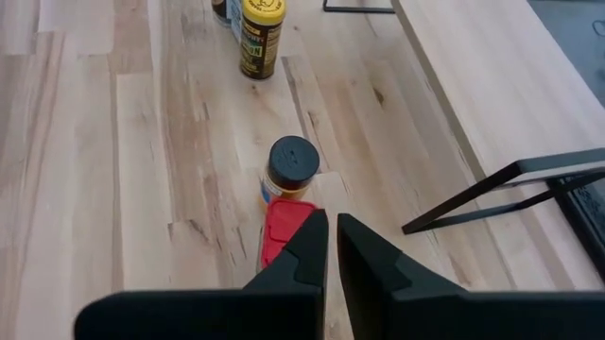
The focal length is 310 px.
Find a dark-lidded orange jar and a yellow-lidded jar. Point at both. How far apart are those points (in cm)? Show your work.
Dark-lidded orange jar: pixel (293, 164), depth ≈ 26.5 cm
Yellow-lidded jar: pixel (263, 14), depth ≈ 34.0 cm
Difference across the image ≈ 17.3 cm
Depth difference = 34.0 - 26.5 = 7.5 cm
Distance = √(difference across the image² + depth difference²) = √(17.3² + 7.5²) = 18.9 cm
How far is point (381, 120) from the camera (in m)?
0.451
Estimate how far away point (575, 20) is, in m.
2.251
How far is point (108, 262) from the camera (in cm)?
30.3
